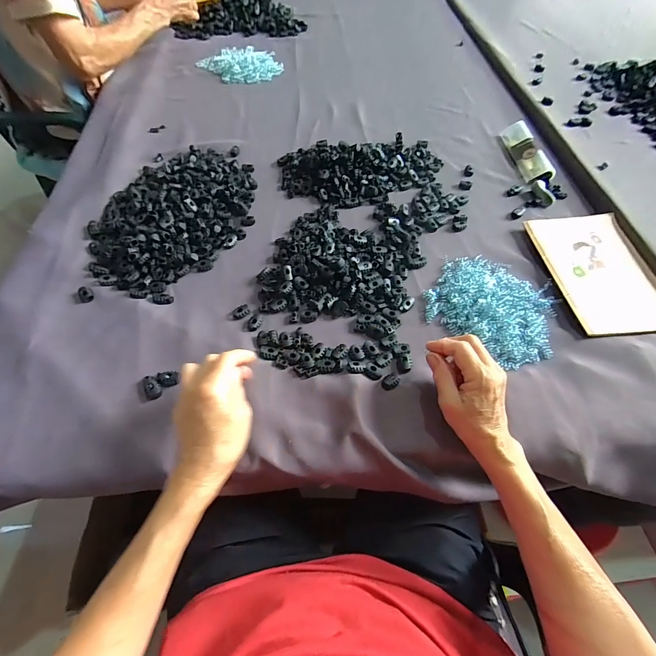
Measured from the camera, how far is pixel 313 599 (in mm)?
308

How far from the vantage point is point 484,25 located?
101.0 cm

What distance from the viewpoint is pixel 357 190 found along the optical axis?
59.1 centimetres

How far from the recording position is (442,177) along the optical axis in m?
0.63

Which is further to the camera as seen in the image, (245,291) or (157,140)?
(157,140)

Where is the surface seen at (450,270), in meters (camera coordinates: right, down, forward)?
(0.177, -0.084, 0.506)

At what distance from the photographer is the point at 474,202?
597 mm

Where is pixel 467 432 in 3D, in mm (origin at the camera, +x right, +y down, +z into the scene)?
(140, 104, 349)

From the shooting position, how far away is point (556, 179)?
617 millimetres

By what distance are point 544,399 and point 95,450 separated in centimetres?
50.4

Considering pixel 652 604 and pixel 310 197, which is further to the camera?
pixel 652 604

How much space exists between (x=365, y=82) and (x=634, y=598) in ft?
4.37

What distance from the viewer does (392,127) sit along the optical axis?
2.386ft

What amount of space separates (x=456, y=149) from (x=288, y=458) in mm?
650

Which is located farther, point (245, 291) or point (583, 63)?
point (583, 63)

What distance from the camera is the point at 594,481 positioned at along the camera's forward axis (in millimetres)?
407

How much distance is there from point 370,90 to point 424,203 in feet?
1.41

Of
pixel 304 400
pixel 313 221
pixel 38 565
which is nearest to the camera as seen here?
pixel 304 400

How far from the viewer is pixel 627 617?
0.907 ft

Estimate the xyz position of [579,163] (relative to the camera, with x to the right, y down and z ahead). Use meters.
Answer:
(0.453, -0.297, 0.628)

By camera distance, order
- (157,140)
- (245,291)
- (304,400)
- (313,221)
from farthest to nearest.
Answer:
(157,140) → (313,221) → (245,291) → (304,400)

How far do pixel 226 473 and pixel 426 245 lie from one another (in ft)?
1.37

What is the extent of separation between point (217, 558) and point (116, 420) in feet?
0.64
